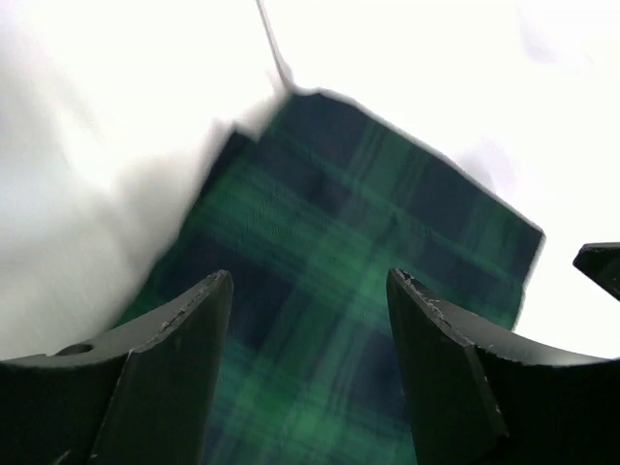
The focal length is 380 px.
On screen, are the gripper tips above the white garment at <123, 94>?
No.
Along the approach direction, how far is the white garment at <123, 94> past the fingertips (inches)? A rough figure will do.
Around 4 in forward.
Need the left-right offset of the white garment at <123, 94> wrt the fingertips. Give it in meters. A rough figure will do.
Roughly 0.10 m left for the white garment at <123, 94>.
